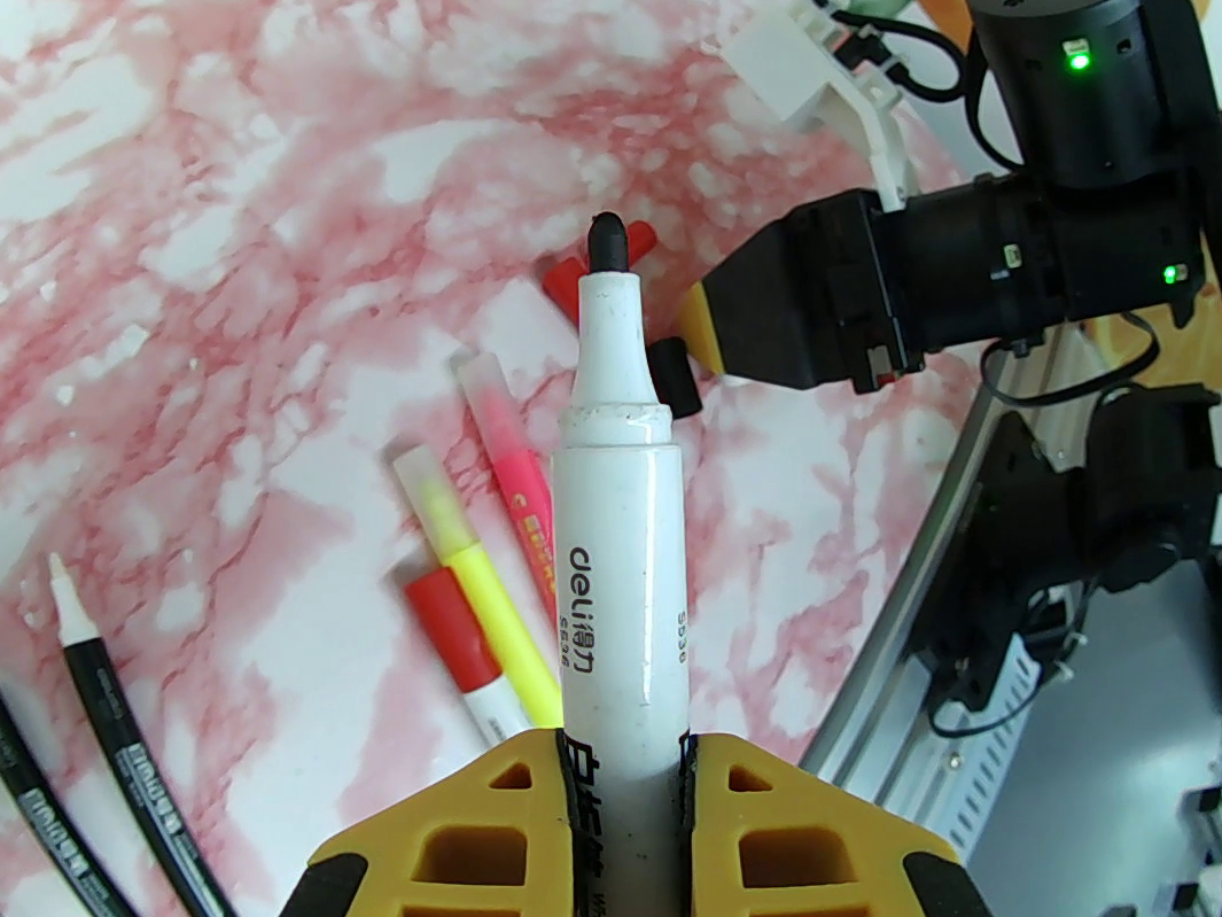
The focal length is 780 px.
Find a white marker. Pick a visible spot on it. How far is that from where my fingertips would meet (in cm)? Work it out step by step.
Where the fingertips would meet: pixel (589, 742), depth ≈ 9.2 cm
White marker: pixel (619, 461), depth ≈ 7.9 cm
Forward = object depth − fingertip depth = 7.9 − 9.2 = -1.3 cm
Right of the fingertips ≈ 0.4 cm
Down from the fingertips ≈ -3.8 cm
Total distance = √(forward² + right² + down²) = √((-1.3)² + 0.4² + (-3.8)²) = 4.0 cm
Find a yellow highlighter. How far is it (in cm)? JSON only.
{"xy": [429, 490], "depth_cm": 23.8}
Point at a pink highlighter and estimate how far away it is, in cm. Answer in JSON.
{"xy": [496, 412], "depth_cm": 26.0}
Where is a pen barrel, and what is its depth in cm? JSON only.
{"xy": [93, 674], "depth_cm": 15.8}
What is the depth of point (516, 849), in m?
0.07
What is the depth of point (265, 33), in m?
0.27
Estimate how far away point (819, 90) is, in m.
0.26
